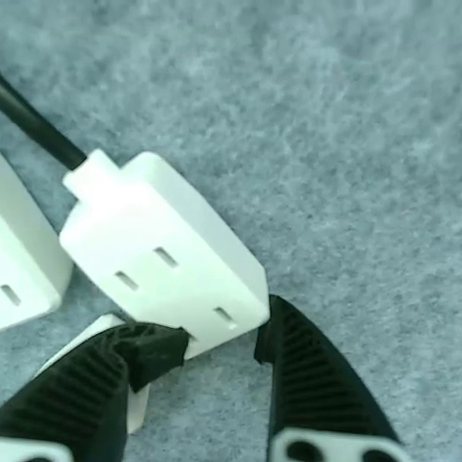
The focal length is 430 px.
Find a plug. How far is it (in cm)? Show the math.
Location: (144, 236)
Endpoints: (80, 165), (236, 336)
Apparent size = √((236 − 80)² + (336 − 165)²) = 231 px
Physical size ≈ 7.0 cm
Distance = focal length × physical size / apparent size = 430 × 7.0 / 231 = 13.0 cm
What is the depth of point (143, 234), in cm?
12.3
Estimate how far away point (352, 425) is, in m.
0.082
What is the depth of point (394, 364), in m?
0.190
